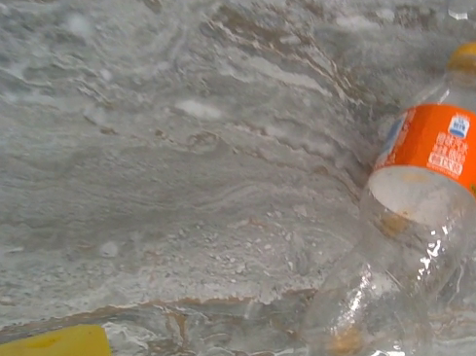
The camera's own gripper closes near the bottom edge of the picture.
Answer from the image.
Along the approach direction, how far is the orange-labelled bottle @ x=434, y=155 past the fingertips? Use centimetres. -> ~14.0 centimetres
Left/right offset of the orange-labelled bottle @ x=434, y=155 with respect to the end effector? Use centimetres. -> right by 7.8 centimetres
